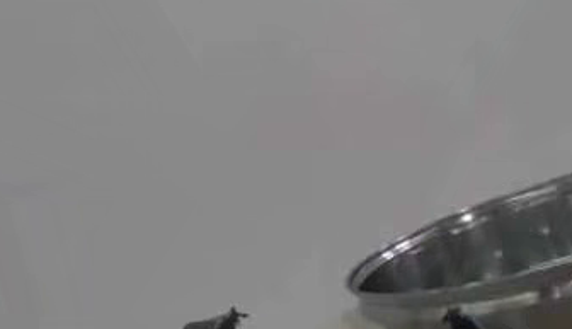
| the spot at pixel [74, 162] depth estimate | 0.640 meters. |
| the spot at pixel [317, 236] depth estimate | 0.685 meters. |
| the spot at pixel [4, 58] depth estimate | 0.631 meters. |
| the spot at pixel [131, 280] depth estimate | 0.648 meters. |
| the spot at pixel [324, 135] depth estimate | 0.695 meters. |
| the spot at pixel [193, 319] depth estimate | 0.658 meters. |
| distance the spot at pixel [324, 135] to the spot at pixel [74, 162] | 0.292 meters. |
